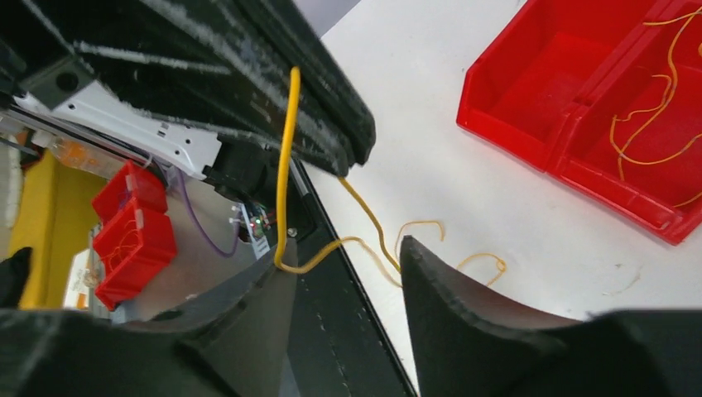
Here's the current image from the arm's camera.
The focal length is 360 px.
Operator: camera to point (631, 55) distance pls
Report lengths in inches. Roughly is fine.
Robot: 12 inches
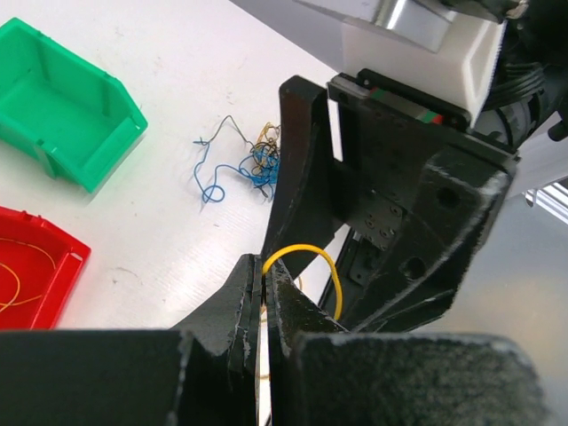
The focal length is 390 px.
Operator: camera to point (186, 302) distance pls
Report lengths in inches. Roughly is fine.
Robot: 18 inches
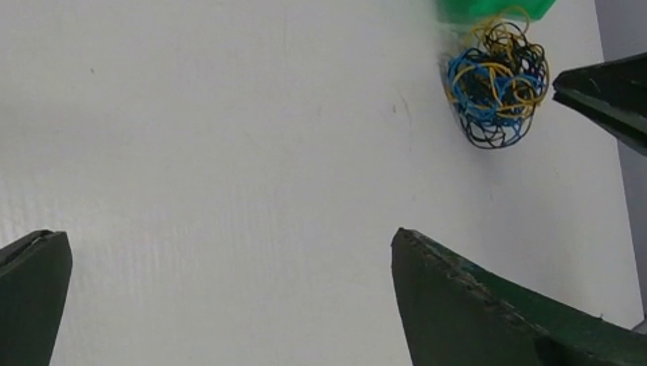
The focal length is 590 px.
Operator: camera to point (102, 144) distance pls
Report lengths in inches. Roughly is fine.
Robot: 9 inches
